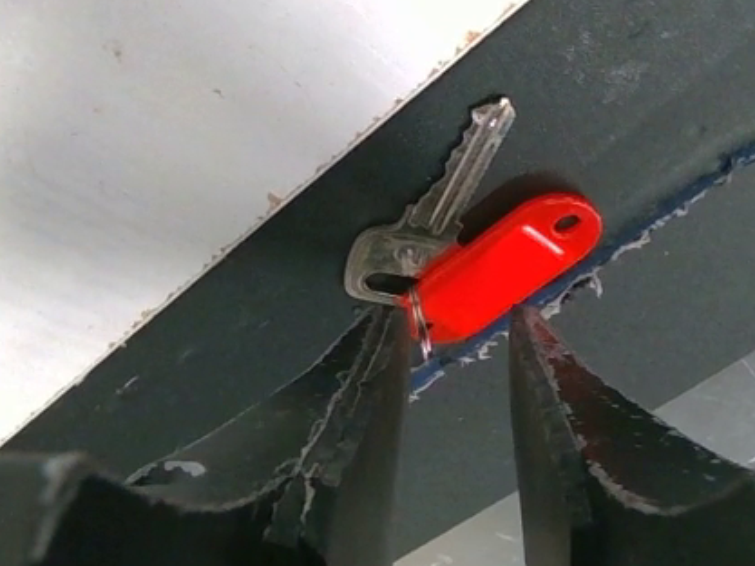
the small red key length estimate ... 4.3 centimetres
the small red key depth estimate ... 16.0 centimetres
